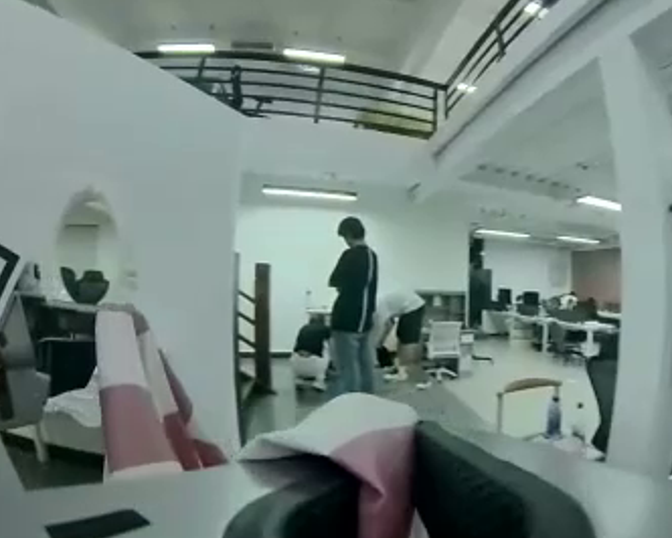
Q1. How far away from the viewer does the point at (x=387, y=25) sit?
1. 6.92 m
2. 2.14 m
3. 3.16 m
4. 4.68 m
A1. 4

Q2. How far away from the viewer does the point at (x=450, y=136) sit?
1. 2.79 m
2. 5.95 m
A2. 1

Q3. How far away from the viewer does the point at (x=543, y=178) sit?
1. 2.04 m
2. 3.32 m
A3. 2

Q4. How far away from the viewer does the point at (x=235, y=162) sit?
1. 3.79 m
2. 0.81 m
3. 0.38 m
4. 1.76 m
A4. 4

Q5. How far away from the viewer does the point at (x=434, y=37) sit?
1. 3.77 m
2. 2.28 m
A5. 1

